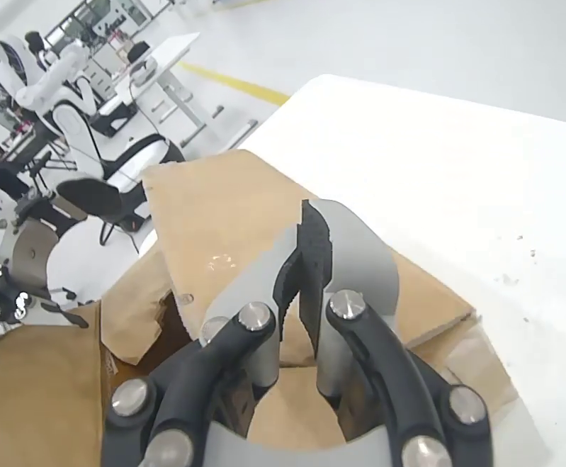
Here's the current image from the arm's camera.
Tell me whether pixel [377, 283] is closer to the camera than pixel [242, 74]. Return JSON.

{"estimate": true}

Taking 4100 mm as the threshold, is pixel [358, 44] beyond it from the camera? Return JSON.

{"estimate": false}

Depth estimate for pixel [552, 116], please. Report lengths in millimeters. Roughly is fine. Return JSON.

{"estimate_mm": 1042}

How far off is pixel [141, 147] from whoever took this picture? Report lengths in millimeters. Roughly is fine. Return JSON.

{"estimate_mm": 2262}

Let me know the depth of pixel [360, 232]. Report lengths in millimeters. Roughly is fine. Return JSON.

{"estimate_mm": 100}

Is pixel [416, 108] less than 240 mm away from where the picture was taken? Return JSON.

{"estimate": false}

What's the 3D distance pixel [141, 147] to pixel [358, 44]? Report lengths in millimeters. Roughly is fine. Return JSON.

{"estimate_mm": 1563}

